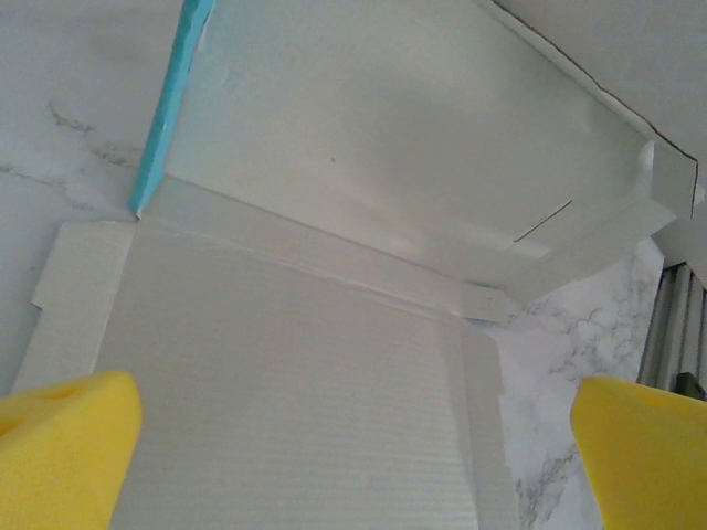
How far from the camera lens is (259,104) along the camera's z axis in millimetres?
172

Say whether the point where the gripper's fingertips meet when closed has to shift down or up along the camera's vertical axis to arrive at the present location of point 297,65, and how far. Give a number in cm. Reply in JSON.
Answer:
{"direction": "up", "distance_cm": 10.3}

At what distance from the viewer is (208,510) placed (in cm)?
15.6

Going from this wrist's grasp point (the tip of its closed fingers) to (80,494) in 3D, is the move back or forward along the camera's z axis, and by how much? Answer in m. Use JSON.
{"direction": "back", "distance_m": 0.019}

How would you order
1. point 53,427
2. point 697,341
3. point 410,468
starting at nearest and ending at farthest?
point 53,427 < point 410,468 < point 697,341

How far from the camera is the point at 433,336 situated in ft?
0.83

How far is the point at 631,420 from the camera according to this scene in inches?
2.99

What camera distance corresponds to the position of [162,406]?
16.1 cm

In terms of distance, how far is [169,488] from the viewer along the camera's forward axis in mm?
152

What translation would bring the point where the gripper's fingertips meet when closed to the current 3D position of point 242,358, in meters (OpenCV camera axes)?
(-0.048, 0.011, 0.090)

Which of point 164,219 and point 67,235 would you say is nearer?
point 67,235

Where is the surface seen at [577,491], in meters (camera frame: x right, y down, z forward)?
(0.143, 0.146, 0.272)

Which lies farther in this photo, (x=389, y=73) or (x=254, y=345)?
(x=254, y=345)

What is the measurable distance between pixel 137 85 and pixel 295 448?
0.607 feet

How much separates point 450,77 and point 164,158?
0.12 metres

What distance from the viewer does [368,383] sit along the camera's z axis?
0.22 metres

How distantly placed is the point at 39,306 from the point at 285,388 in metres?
0.10

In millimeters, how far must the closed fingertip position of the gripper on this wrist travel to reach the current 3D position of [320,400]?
109

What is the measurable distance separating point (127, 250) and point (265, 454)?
10.0 cm

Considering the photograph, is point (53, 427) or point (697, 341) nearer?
point (53, 427)

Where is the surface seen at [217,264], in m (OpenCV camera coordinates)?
(-0.061, 0.001, 0.195)

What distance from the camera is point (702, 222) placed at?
0.54m

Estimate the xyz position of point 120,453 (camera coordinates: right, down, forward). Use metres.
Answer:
(-0.048, 0.039, 0.089)

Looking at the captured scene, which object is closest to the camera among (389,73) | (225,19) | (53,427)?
(53,427)

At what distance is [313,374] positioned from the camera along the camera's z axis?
201 mm

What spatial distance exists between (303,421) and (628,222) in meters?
0.21

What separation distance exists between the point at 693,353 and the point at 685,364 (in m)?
0.04
